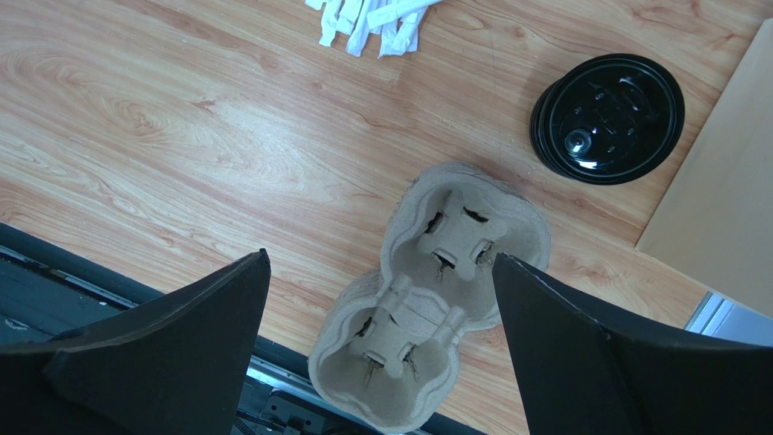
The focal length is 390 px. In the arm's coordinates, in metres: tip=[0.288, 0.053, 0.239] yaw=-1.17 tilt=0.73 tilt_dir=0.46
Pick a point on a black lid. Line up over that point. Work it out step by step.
Black lid: pixel (607, 116)
Spot straight below the gripper: (393, 210)
Gap right in the picture ≈ 0.156 m
Gap up in the picture ≈ 0.066 m
Picture right, in the arm's axes = (cos(yaw), sin(yaw)) = (cos(-1.17), sin(-1.17)) = (0.390, -0.921)
Picture up, in the arm's axes = (-sin(yaw), cos(yaw)) = (0.921, 0.390)
Move = gap right · picture right + gap up · picture up = 0.156 · (0.390, -0.921) + 0.066 · (0.921, 0.390) = (0.122, -0.118) m
New position = tip + move = (0.288, 0.053) + (0.122, -0.118) = (0.410, -0.065) m
Length of the move = √(0.122² + (-0.118)²) = 0.170 m
Lined up before moving (within 0.02 m)? 0.170 ≥ 0.02, so no
